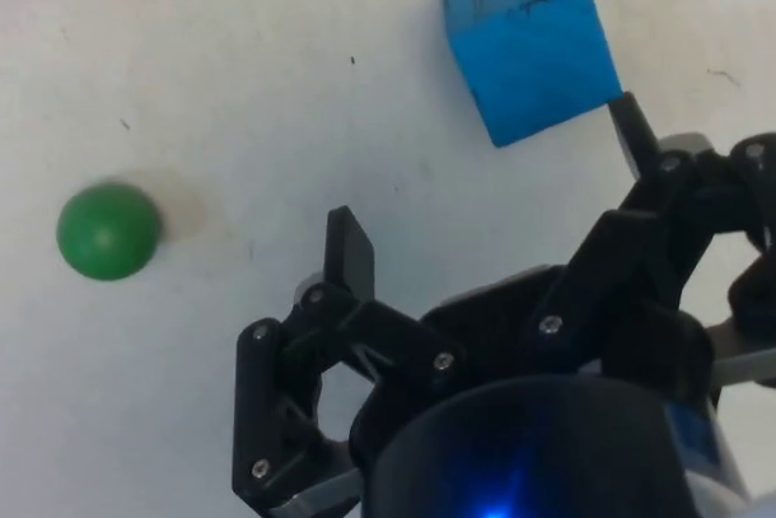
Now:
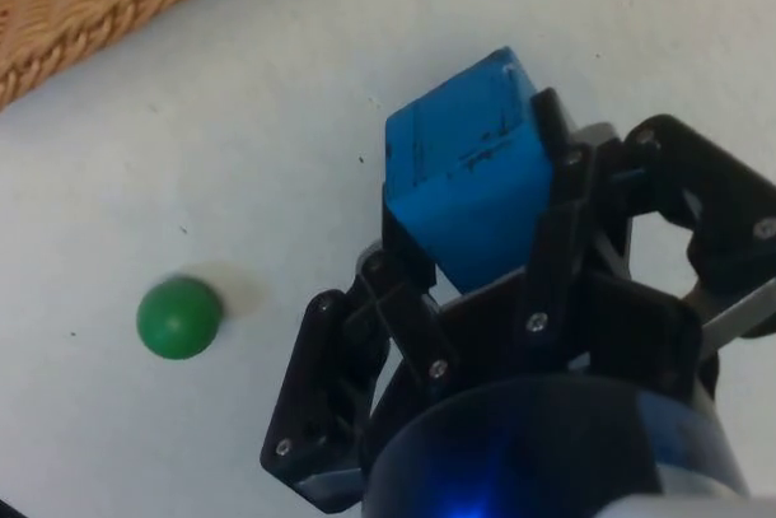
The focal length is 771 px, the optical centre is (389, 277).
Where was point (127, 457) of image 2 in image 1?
[22, 394]
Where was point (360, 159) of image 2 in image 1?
[352, 60]
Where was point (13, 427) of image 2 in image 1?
out of view
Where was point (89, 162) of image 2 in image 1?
[17, 25]
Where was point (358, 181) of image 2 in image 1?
[344, 87]
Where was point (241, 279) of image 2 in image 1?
[187, 193]
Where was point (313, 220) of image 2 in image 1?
[284, 130]
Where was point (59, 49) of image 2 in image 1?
out of view
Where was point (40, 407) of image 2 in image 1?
out of view
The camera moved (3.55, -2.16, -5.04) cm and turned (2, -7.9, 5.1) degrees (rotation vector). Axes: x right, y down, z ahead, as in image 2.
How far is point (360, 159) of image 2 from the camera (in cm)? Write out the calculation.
Same point in image 1: (352, 60)
Lens distortion: small
Without the rotation = (352, 60) rotated by (-2, 7.9, -5.1) degrees = (440, 88)
Parallax in x = 440 - 360 = 80 px
Pixels from centre = 440 - 389 = 51 px
Depth = (focal length × move right - pixels from centre × move ahead) / parallax = (771 × 3.55 - 51 × (-5.04)) / 80 = (2737.05 - (-257.04)) / 80 = 2994.09 / 80 = 37.4 cm
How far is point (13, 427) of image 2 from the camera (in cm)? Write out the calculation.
Same point in image 1: out of view, so can't triangulate
Estimated depth ≈ 52.2 cm
